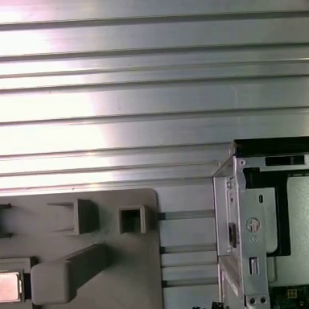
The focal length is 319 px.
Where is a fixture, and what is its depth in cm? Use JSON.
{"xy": [128, 306], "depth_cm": 36.8}
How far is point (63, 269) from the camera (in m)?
0.231
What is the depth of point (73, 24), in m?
0.384
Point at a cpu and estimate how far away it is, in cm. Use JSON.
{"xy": [7, 286], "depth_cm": 35.2}
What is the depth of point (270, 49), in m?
0.388
